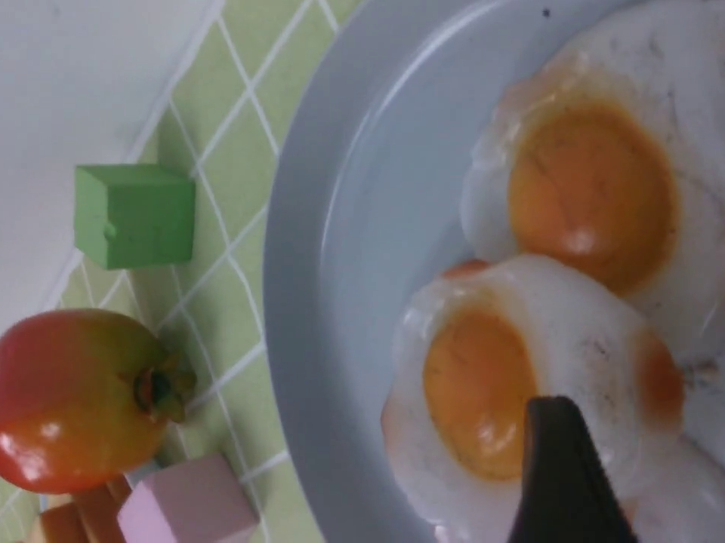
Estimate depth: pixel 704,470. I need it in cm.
13.1 cm

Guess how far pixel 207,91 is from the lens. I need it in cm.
26.7 cm

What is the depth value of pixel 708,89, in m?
0.117 m

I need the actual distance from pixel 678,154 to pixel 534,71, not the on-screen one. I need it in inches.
1.6 in

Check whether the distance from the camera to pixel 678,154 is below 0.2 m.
Yes

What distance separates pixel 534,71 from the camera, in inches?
5.8 in

